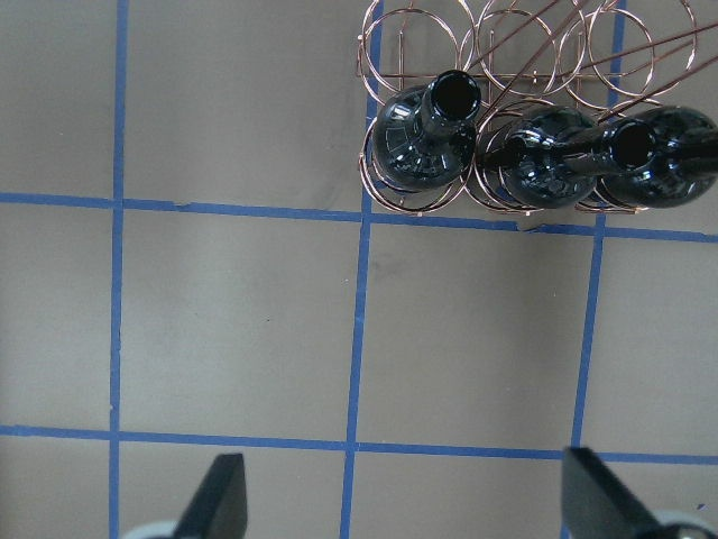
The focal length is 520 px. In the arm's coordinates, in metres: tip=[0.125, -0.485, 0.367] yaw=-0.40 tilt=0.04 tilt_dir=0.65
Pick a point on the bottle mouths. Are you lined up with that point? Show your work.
Bottle mouths: pixel (453, 97)
Where the gripper would land: (367, 305)
Offset right in the picture ≈ 0.040 m
Offset up in the picture ≈ 0.140 m
Picture right, in the arm's axes = (cos(yaw), sin(yaw)) = (cos(-0.40), sin(-0.40)) = (0.921, -0.389)
Picture up, in the arm's axes = (-sin(yaw), cos(yaw)) = (0.389, 0.921)
Move = offset right × picture right + offset up × picture up = 0.040 × (0.921, -0.389) + 0.140 × (0.389, 0.921) = (0.091, 0.113) m
Goal = tip + move = (0.125, -0.485) + (0.091, 0.113) = (0.216, -0.372) m
Length of the move = √(0.091² + 0.113²) = 0.145 m
Lined up (within 0.02 m)? 0.145 ≥ 0.02, so no
